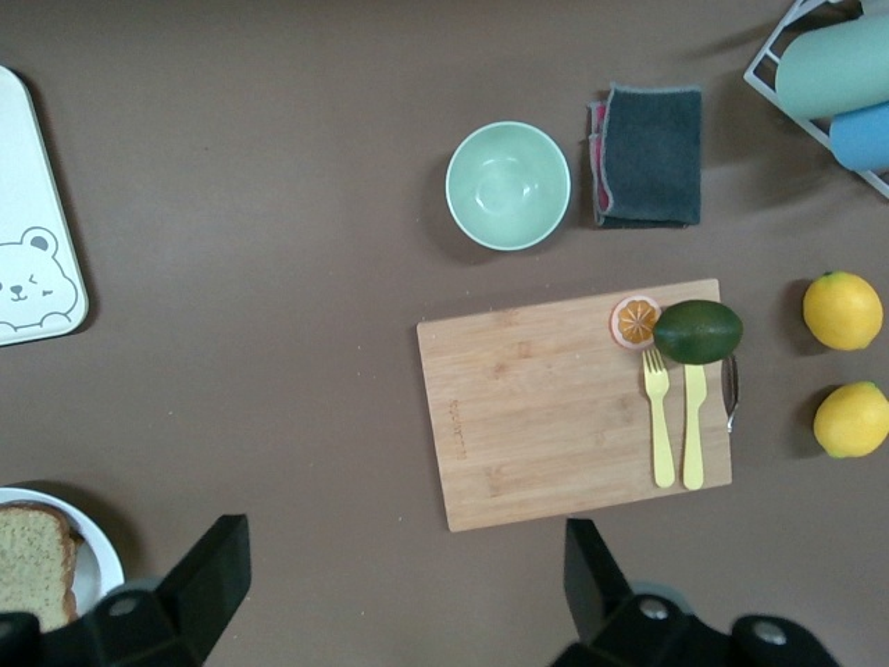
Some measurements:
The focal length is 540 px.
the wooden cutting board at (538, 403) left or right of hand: Right
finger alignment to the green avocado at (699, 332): 26.0 cm right; 2.1 cm up
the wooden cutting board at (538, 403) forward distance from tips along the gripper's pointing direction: 41.4 cm
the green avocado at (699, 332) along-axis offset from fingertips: 36.2 cm
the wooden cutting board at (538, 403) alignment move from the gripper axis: 11.3 cm right; 6.2 cm down
